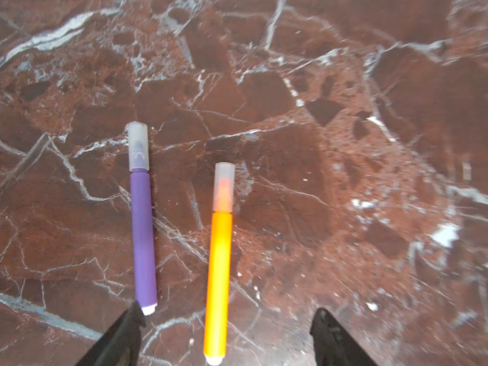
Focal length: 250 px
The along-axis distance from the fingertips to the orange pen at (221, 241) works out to 3.3 inches.
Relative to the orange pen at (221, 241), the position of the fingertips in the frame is lower.
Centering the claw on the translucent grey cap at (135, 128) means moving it 2.9 inches to the left and 1.2 inches up.
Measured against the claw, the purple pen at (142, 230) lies left.
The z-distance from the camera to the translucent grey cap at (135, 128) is 8.0 inches.
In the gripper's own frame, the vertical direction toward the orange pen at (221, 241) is down.
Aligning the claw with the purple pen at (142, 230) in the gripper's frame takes 2.4 inches to the left and 1.2 inches down.
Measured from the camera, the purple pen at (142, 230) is 7.5 inches away.
